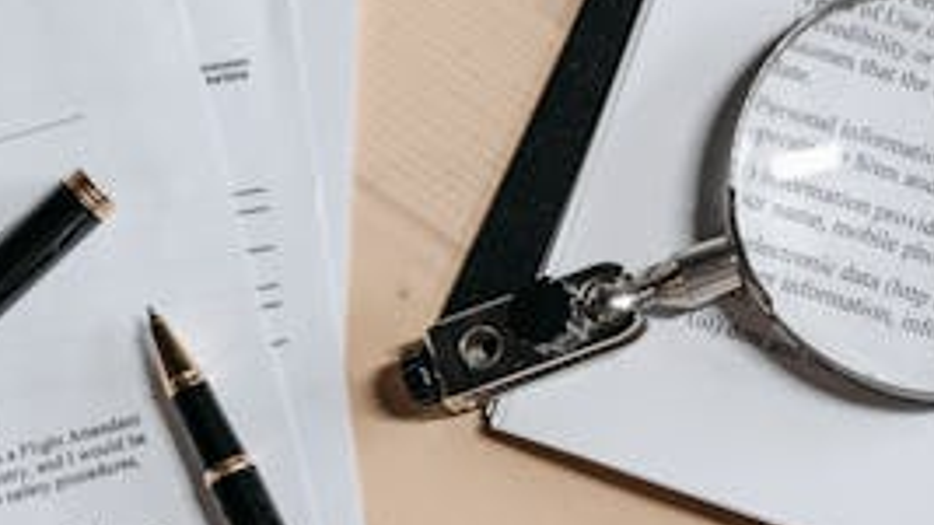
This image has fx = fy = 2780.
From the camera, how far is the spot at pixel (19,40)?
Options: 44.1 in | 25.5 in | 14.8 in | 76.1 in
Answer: 25.5 in
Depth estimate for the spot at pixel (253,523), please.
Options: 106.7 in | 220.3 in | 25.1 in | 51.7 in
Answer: 25.1 in
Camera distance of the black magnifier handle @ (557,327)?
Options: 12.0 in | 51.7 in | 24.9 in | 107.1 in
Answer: 24.9 in
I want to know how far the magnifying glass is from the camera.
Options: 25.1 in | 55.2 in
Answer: 25.1 in
